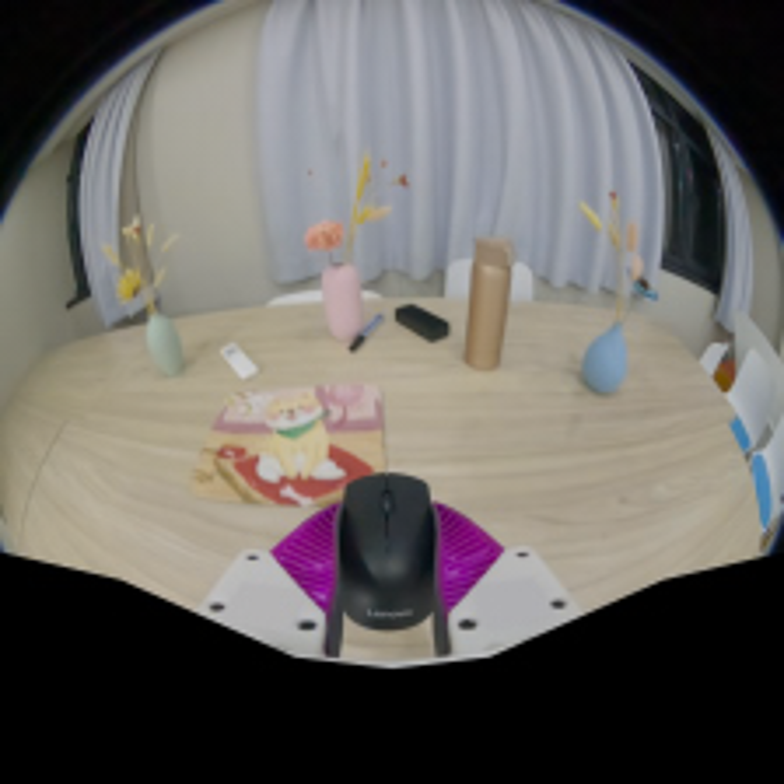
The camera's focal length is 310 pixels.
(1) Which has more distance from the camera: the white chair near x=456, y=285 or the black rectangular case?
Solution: It would be the white chair.
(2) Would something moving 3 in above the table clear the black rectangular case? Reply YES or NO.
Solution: YES.
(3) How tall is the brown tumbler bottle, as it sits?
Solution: Its top is 8.2 in up.
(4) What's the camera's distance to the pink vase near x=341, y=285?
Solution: The depth is 19.8 in.
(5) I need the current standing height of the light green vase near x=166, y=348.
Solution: It stands 5.1 in high.
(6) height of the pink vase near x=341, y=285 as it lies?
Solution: It's 5.6 in tall.
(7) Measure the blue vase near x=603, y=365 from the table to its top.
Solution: I'd say 4.5 in.
